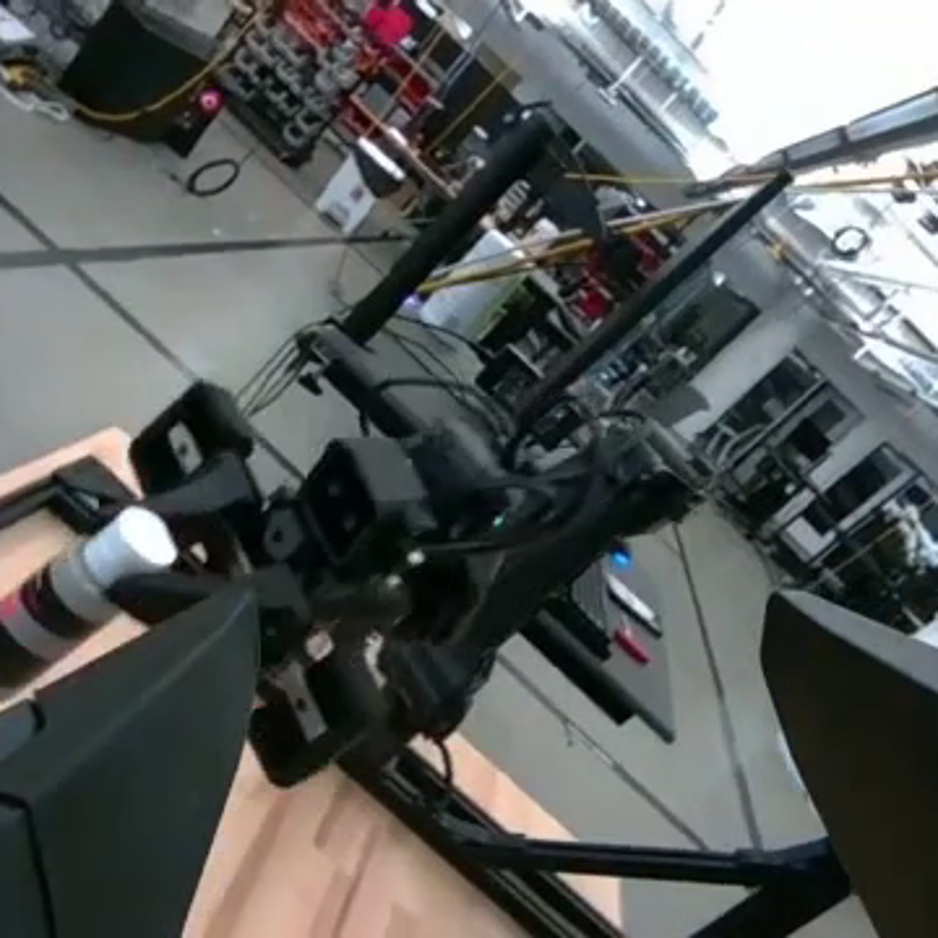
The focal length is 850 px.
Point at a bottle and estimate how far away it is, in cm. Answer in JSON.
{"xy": [48, 616], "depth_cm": 31.4}
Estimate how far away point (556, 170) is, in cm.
114.2
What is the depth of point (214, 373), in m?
3.175
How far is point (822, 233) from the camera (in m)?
4.984
